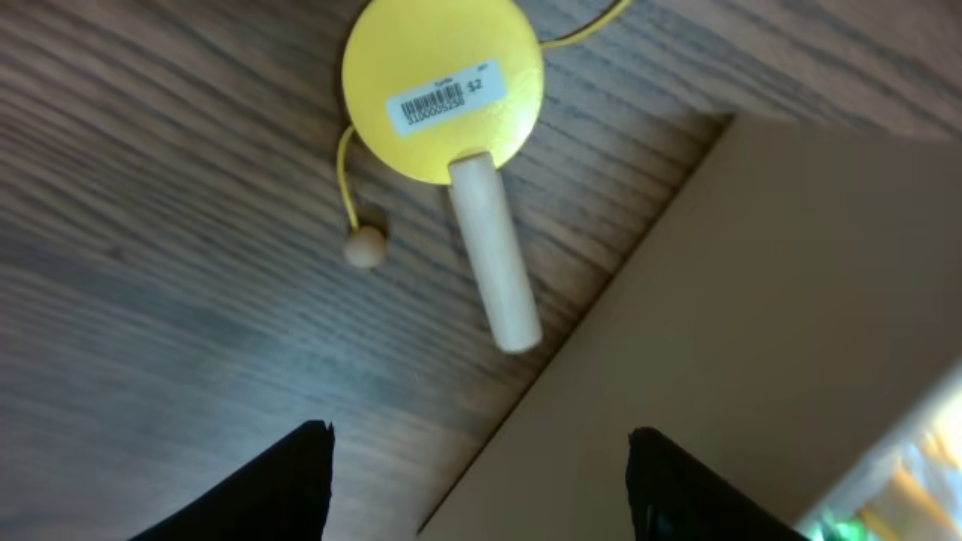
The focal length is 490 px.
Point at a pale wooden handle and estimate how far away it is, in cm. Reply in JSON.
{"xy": [478, 197], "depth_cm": 13.1}
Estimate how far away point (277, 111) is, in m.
0.13
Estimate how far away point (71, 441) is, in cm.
14.9
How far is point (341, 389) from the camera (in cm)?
16.0
